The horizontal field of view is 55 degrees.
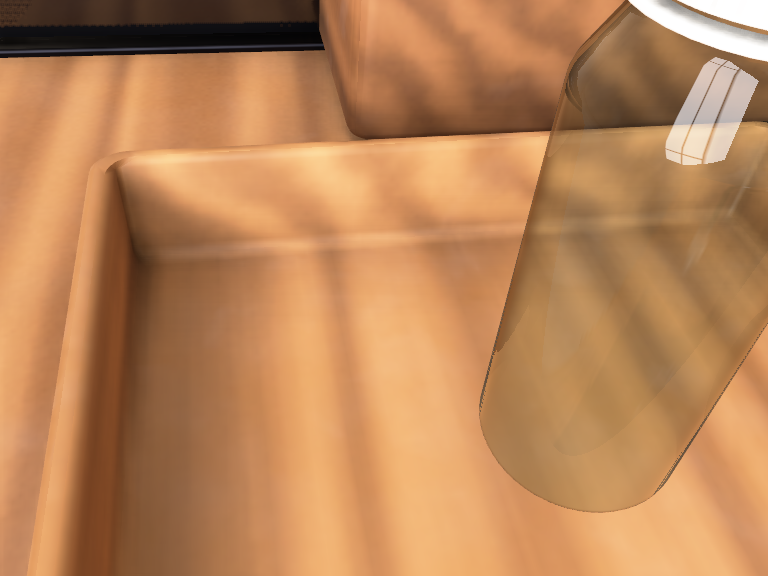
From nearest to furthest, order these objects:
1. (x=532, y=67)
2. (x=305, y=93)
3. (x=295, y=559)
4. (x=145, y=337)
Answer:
(x=295, y=559) < (x=145, y=337) < (x=532, y=67) < (x=305, y=93)

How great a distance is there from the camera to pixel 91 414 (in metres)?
0.17

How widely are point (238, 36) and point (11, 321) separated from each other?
0.727ft

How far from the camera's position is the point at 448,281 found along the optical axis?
27.0 centimetres

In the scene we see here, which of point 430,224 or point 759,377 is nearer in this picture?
point 759,377

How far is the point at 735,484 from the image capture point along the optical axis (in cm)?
21.6

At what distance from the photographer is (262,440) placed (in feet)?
0.71

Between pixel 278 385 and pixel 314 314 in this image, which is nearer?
pixel 278 385

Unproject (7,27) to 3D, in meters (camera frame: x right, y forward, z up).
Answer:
(-0.198, 0.383, 0.137)

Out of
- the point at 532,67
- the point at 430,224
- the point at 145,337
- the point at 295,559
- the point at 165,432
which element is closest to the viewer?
the point at 295,559

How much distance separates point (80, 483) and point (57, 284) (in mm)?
127

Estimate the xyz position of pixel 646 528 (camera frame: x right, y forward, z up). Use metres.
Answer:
(0.073, 0.203, -0.067)

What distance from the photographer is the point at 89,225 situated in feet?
0.70

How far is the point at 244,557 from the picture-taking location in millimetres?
189

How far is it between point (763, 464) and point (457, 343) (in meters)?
0.10

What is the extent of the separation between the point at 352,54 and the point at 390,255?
10.0cm

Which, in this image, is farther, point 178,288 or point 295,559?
point 178,288

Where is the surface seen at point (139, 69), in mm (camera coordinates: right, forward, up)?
(-127, 381, 114)

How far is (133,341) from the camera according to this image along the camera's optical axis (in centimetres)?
23.7

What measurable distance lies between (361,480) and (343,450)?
1.1cm

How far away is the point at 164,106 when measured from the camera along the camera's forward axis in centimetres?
35.7

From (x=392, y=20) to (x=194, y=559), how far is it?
222mm

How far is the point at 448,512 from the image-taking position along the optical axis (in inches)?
7.98
